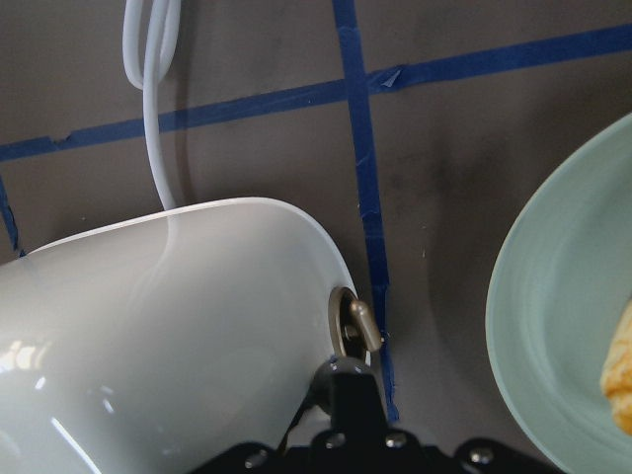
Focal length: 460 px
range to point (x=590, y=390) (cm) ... 22.1
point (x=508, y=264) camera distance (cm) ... 20.2
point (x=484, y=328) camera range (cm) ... 23.4
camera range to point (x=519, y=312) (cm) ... 21.4
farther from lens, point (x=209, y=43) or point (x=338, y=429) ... point (x=209, y=43)
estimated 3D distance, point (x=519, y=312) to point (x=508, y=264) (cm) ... 2.9
